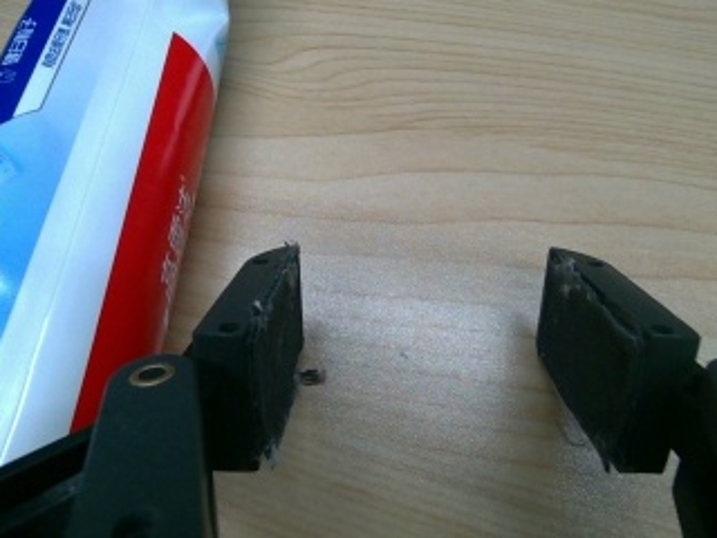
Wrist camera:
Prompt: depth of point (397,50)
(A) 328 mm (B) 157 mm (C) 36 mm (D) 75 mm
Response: B

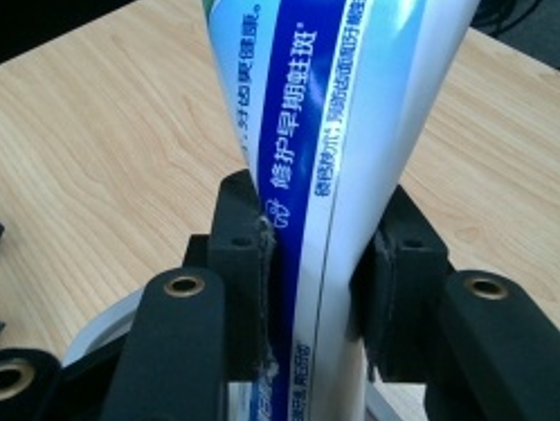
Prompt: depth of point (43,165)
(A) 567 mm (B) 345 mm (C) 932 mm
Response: B

